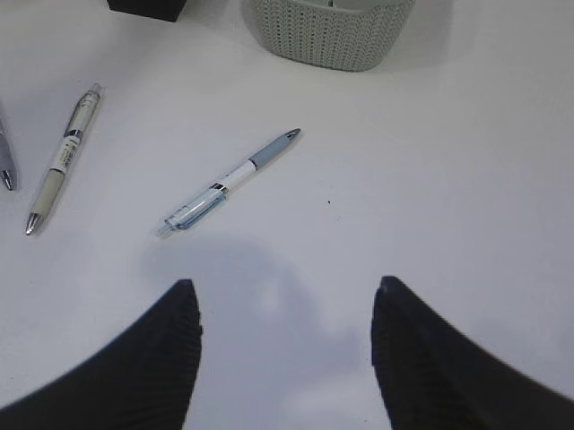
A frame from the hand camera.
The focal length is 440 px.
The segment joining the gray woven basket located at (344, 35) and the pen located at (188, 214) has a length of 20 cm.
